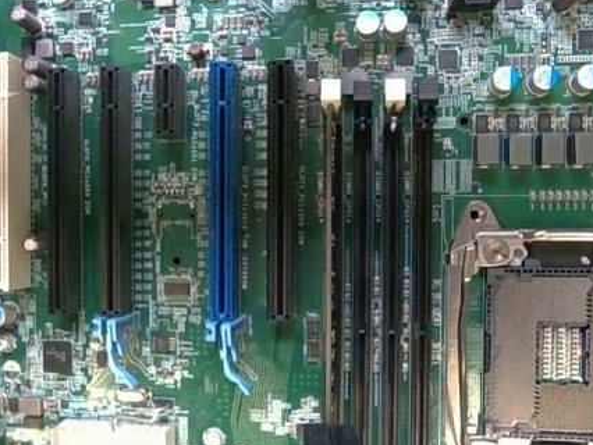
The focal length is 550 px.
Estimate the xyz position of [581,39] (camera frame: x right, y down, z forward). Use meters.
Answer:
(0.097, -0.062, 0.188)

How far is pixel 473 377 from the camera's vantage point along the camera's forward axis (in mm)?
190

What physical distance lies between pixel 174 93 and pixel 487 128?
11.1cm

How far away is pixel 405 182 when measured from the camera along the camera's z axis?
19.4cm

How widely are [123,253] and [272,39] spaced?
0.10 m

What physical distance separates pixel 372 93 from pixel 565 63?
0.230 feet

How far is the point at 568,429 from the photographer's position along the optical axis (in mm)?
186

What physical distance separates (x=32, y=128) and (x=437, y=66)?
152 mm

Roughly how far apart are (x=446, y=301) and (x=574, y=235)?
0.05 m

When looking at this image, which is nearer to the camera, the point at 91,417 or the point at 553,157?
the point at 553,157

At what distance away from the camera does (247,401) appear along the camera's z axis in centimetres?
20.0

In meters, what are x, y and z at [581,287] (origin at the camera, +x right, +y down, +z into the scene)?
(0.096, 0.022, 0.186)

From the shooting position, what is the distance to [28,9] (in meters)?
0.21

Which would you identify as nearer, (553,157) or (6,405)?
(553,157)

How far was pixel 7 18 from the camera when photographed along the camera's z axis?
21.0 centimetres

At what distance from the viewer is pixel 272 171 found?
19.2 cm

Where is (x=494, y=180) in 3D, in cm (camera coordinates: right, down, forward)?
(6.8, -1.5, 19.1)

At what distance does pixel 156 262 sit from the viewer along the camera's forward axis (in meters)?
0.20

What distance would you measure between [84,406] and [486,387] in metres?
0.15

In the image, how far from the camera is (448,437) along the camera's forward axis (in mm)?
190
